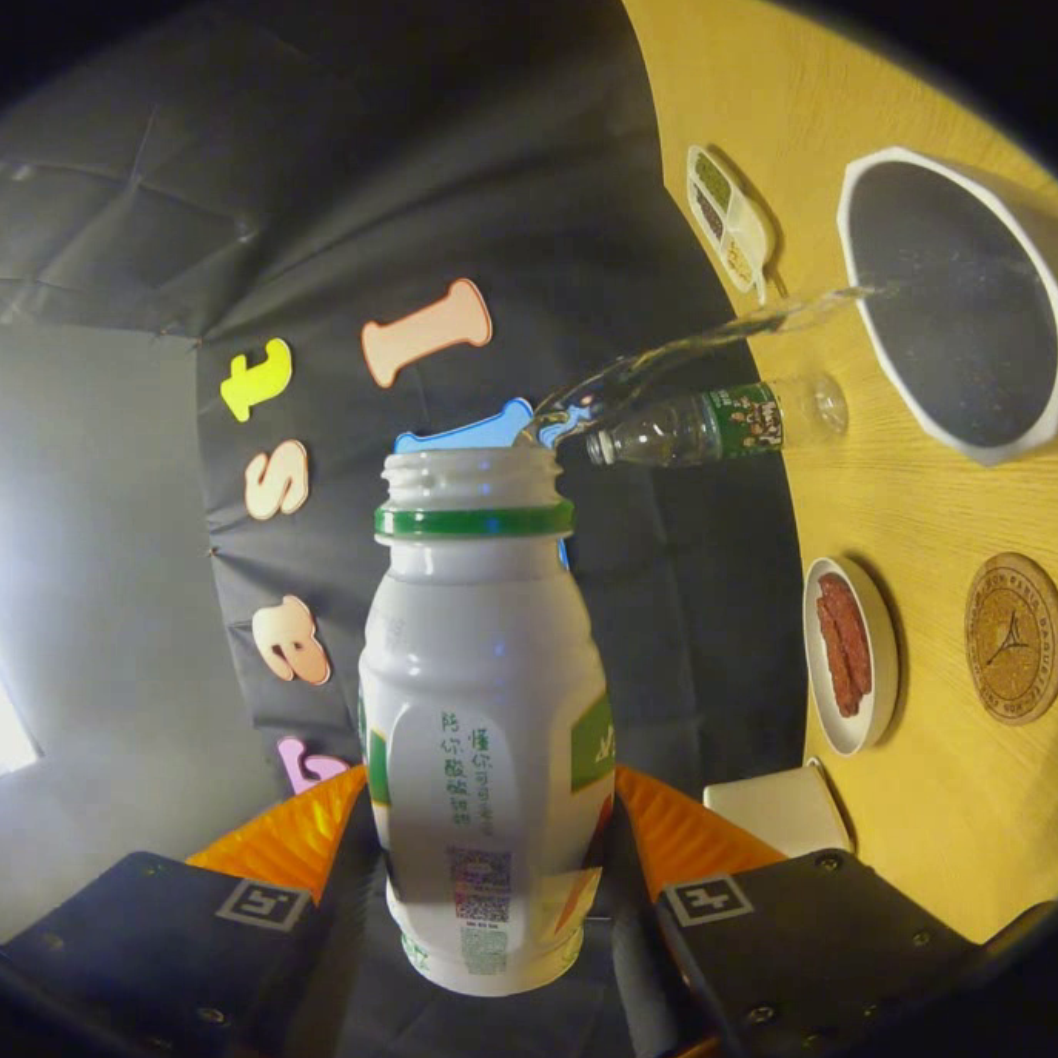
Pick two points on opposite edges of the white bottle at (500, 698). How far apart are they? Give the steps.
Physical size ≈ 4.6 cm
Edges: (364, 716), (607, 685)
Size in pixels = √((607 - 364)² + (716 - 685)²) = 245 px
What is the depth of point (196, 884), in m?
0.058
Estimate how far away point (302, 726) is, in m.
1.157
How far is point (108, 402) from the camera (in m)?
1.023
